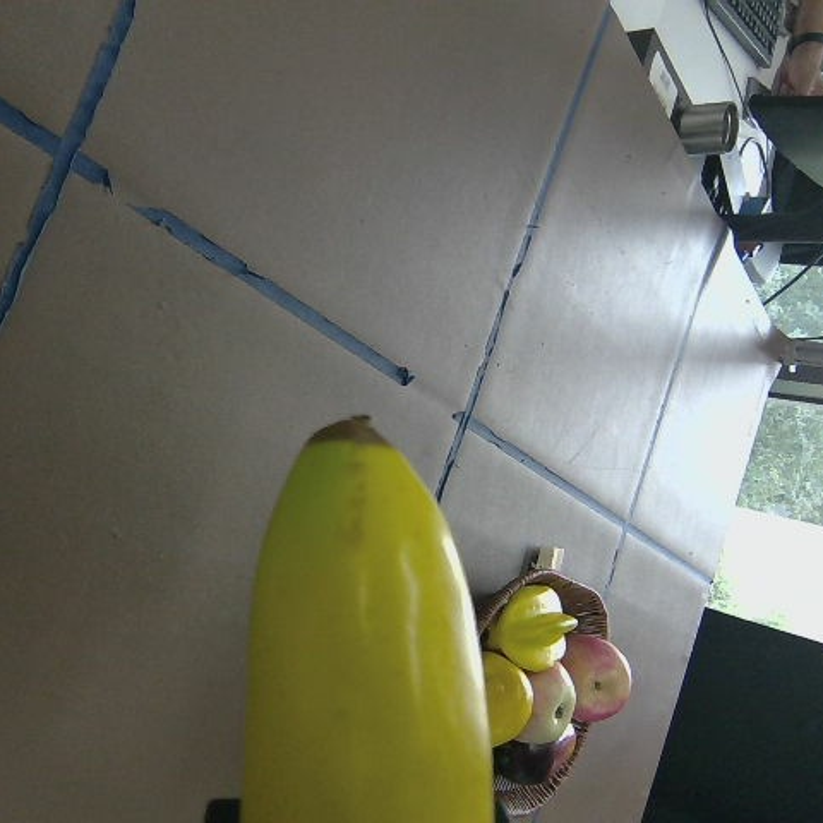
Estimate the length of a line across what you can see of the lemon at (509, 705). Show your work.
Actual size: about 6.2 cm
Edge pixels: (506, 659), (512, 737)
Size in the image = sqrt((512 - 506)^2 + (737 - 659)^2) = 78 px
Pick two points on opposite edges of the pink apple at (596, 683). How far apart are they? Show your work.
Actual size: about 8.0 cm
Edge pixels: (596, 636), (596, 720)
Size in the image = 720 - 636 = 84 px
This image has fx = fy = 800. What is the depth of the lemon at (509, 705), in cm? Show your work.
Depth = focal length * actual size / size in the image = 800 * 6.2 / 78 = 63.6 cm
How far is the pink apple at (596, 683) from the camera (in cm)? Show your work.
Depth = focal length * actual size / size in the image = 800 * 8.0 / 84 = 76.2 cm
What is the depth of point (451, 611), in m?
0.131
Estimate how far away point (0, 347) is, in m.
0.369
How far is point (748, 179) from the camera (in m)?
1.217
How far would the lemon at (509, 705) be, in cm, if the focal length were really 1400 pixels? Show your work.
Depth = focal length * actual size / size in the image = 1400 * 6.2 / 78 = 111.3 cm
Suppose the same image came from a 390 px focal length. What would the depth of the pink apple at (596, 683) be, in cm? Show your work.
Depth = focal length * actual size / size in the image = 390 * 8.0 / 84 = 37.1 cm
